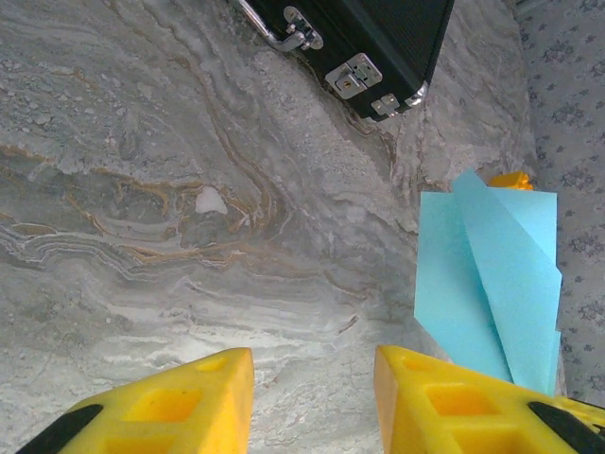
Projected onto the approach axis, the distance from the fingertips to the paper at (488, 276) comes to 15.5 cm.
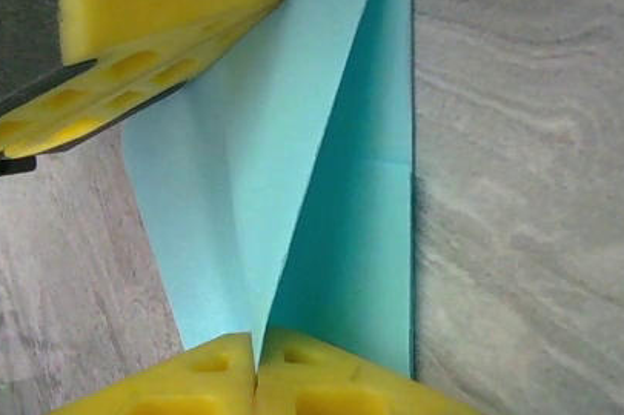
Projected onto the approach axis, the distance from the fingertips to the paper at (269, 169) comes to 2.0 cm.
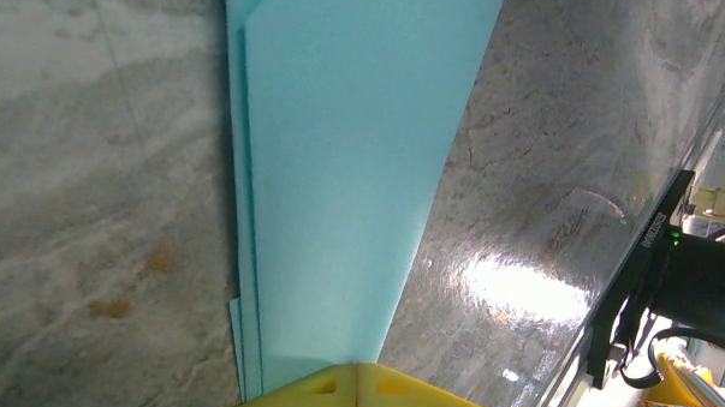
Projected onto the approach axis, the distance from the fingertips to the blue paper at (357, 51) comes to 0.6 cm.
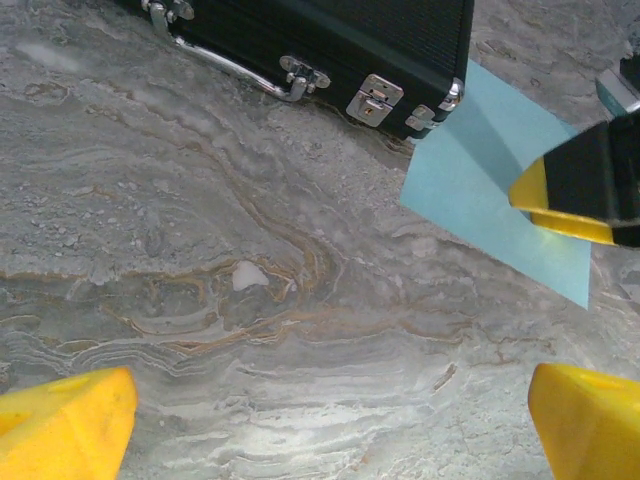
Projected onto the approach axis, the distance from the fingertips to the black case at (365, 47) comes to 20.1 cm.
